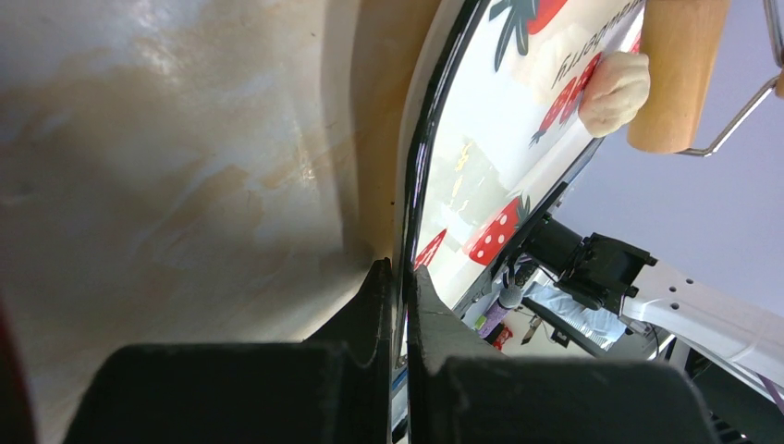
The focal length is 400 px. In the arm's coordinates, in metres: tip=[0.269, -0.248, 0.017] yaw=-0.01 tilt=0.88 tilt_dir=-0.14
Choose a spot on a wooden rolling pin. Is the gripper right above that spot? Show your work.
Wooden rolling pin: pixel (684, 22)
Going straight down, the gripper lands at: (384, 263)
Error right in the picture ≈ 0.211 m
Error up in the picture ≈ 0.019 m
Picture right, in the arm's axes = (cos(yaw), sin(yaw)) = (cos(-0.01), sin(-0.01)) = (1.000, -0.010)
Picture up, in the arm's axes = (-sin(yaw), cos(yaw)) = (0.010, 1.000)
Move = error right × picture right + error up × picture up = 0.211 × (1.000, -0.010) + 0.019 × (0.010, 1.000) = (0.211, 0.017) m
Target = tip + move = (0.269, -0.248) + (0.211, 0.017) = (0.480, -0.231) m
Distance to move = √(0.211² + 0.017²) = 0.212 m
Lined up (within 0.02 m)? 0.212 ≥ 0.02, so no
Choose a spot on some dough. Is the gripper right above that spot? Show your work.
Dough: pixel (618, 83)
Going straight down, the gripper lands at: (384, 263)
Error right in the picture ≈ 0.187 m
Error up in the picture ≈ -0.013 m, after correcting for the viewing angle (in raw pixels, the point is above the landing spot)
Picture right, in the arm's axes = (cos(yaw), sin(yaw)) = (cos(-0.01), sin(-0.01)) = (1.000, -0.010)
Picture up, in the arm's axes = (-sin(yaw), cos(yaw)) = (0.010, 1.000)
Move = error right × picture right + error up × picture up = 0.187 × (1.000, -0.010) + (-0.013) × (0.010, 1.000) = (0.187, -0.015) m
Target = tip + move = (0.269, -0.248) + (0.187, -0.015) = (0.456, -0.263) m
Distance to move = √(0.187² + (-0.015)²) = 0.188 m
Lined up (within 0.02 m)? 0.188 ≥ 0.02, so no
